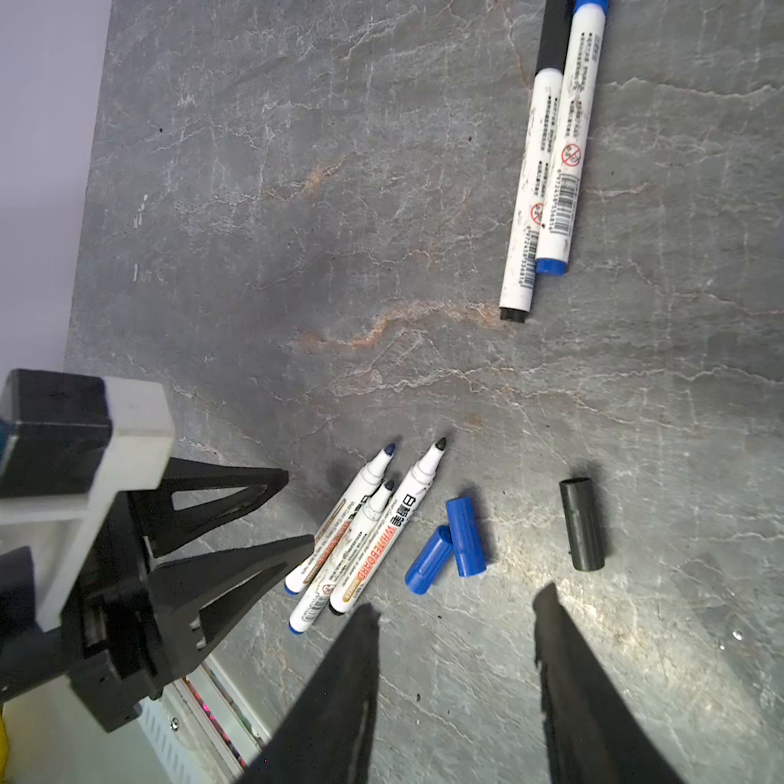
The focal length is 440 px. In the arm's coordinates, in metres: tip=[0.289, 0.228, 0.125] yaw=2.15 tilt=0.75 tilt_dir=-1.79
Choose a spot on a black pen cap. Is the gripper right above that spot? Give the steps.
Black pen cap: pixel (562, 25)
Where the gripper would land: (590, 517)
Offset right in the image ≈ -0.008 m
Offset up in the image ≈ 0.196 m
Image right, in the arm's axes = (cos(yaw), sin(yaw)) = (cos(2.15), sin(2.15)) = (-0.547, 0.837)
Image up, in the arm's axes = (-sin(yaw), cos(yaw)) = (-0.837, -0.547)
Move = offset right × image right + offset up × image up = -0.008 × (-0.547, 0.837) + 0.196 × (-0.837, -0.547) = (-0.160, -0.114) m
Target = tip + move = (0.289, 0.228) + (-0.160, -0.114) = (0.129, 0.114) m
Distance to move = √((-0.160)² + (-0.114)²) = 0.196 m
Lined up (within 0.02 m)? 0.196 ≥ 0.02, so no
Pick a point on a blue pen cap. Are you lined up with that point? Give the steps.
Blue pen cap: pixel (461, 515)
Where the gripper would land: (590, 517)
Offset right in the image ≈ -0.063 m
Offset up in the image ≈ -0.008 m
Image right, in the arm's axes = (cos(yaw), sin(yaw)) = (cos(2.15), sin(2.15)) = (-0.547, 0.837)
Image up, in the arm's axes = (-sin(yaw), cos(yaw)) = (-0.837, -0.547)
Move = offset right × image right + offset up × image up = -0.063 × (-0.547, 0.837) + (-0.008) × (-0.837, -0.547) = (0.041, -0.048) m
Target = tip + move = (0.289, 0.228) + (0.041, -0.048) = (0.330, 0.180) m
Distance to move = √(0.041² + (-0.048)²) = 0.063 m
Lined up (within 0.02 m)? 0.063 ≥ 0.02, so no
